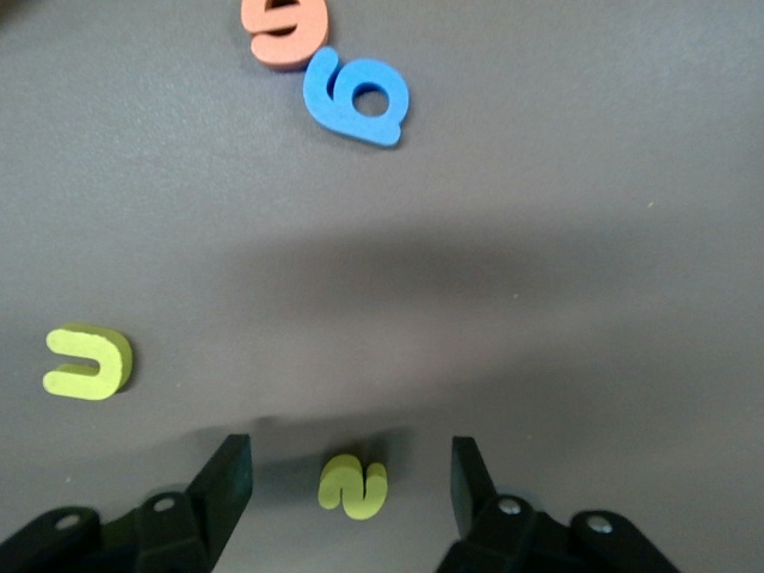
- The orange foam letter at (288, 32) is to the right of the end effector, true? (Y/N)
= N
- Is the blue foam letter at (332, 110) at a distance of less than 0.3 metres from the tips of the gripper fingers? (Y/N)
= Y
